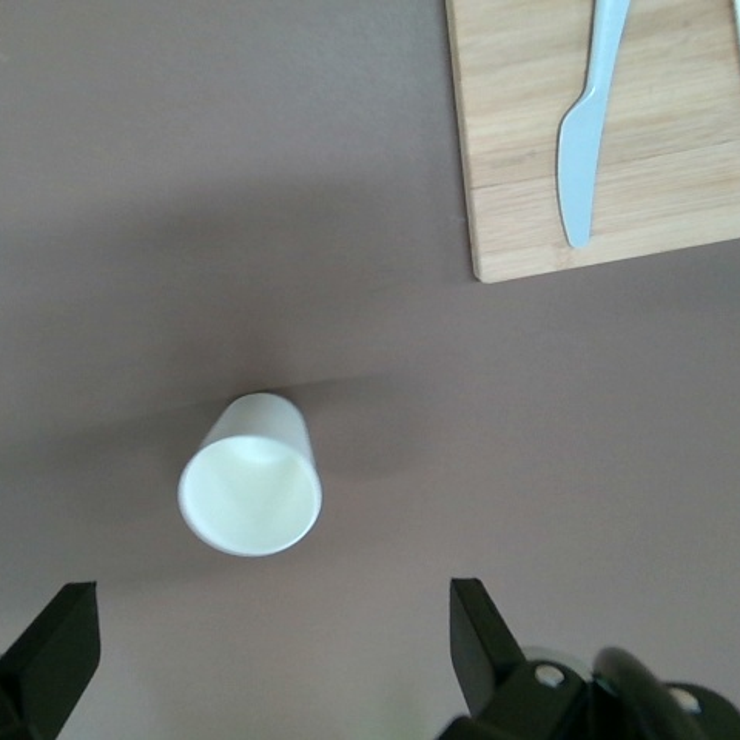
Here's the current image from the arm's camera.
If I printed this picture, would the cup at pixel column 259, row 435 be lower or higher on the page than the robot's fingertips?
Higher

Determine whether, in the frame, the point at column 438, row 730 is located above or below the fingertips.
Below

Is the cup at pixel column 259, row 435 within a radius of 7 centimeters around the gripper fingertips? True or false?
False

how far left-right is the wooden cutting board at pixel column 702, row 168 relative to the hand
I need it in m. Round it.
Right: 0.23 meters

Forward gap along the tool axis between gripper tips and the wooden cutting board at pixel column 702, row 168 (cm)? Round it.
18 centimeters

